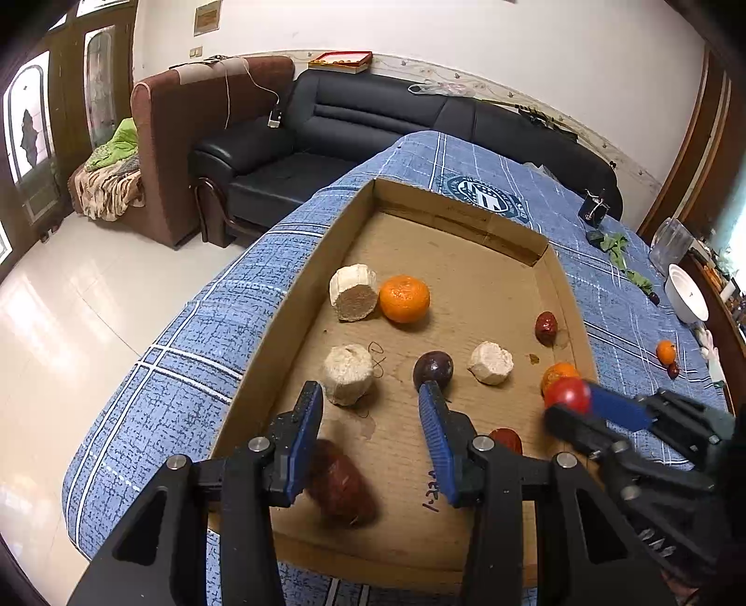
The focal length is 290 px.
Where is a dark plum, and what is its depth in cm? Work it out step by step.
Pixel: (432, 368)
Edges: (413, 371), (453, 370)
Size in pixels = sqrt((453 - 413)**2 + (371 - 370)**2) = 40 px
Physical size ~ 2.3 cm
Distance = focal length * physical size / size in pixels = 290 * 2.3 / 40 = 16.7 cm
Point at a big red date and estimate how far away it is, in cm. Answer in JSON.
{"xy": [343, 490], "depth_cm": 10.3}
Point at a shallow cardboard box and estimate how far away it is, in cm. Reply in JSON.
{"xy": [289, 303], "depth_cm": 15.1}
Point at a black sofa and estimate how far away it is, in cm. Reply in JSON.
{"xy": [373, 126], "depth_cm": 116.7}
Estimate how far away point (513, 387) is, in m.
0.176
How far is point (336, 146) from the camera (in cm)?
121.4
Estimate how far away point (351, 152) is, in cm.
122.1
